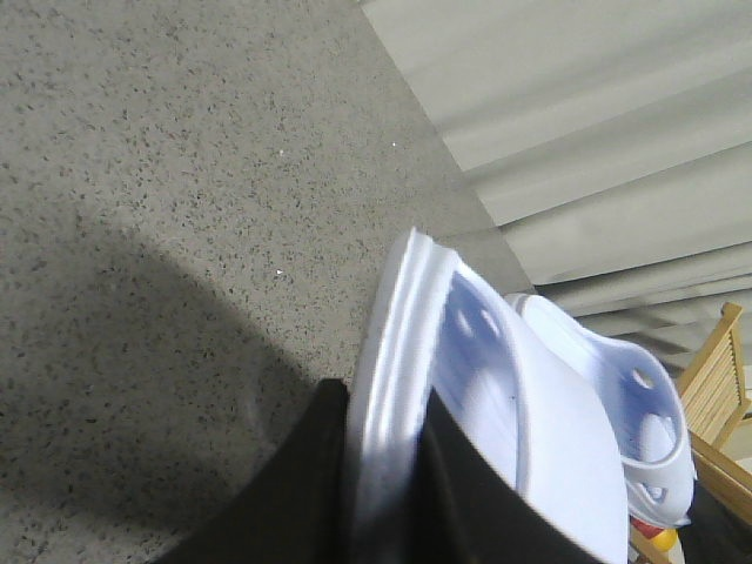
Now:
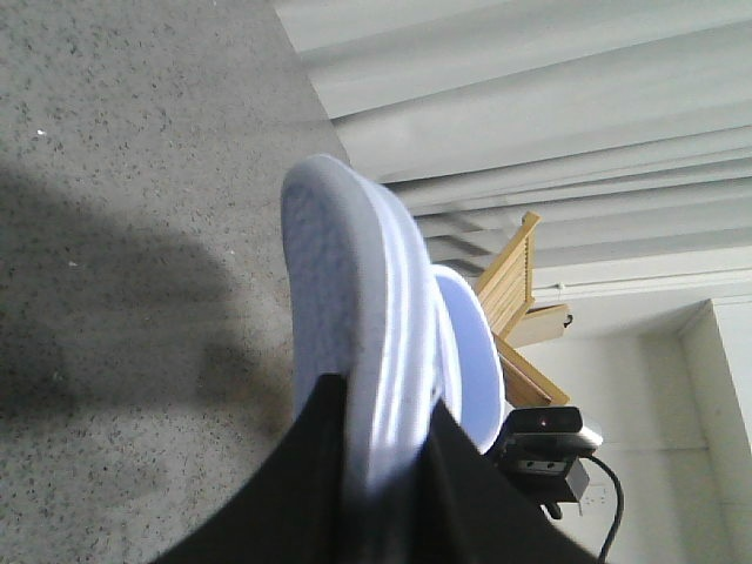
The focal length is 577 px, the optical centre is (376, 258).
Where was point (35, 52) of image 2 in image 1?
[274, 210]
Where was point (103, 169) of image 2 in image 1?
[321, 296]
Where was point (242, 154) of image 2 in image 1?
hidden
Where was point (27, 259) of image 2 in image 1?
[272, 375]
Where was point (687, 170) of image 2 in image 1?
out of view
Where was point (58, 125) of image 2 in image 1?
[290, 264]
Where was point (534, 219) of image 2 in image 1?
[735, 310]
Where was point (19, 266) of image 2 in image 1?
[267, 382]
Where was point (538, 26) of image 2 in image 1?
[709, 114]
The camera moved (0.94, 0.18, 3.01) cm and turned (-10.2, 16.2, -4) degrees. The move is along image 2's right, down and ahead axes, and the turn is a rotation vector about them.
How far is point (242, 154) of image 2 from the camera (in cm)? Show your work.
Same point in image 1: hidden, so can't triangulate
Depth by eye ≈ 48.0 cm
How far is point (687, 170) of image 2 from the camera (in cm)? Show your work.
Same point in image 1: out of view, so can't triangulate
Depth by eye ≈ 101.1 cm
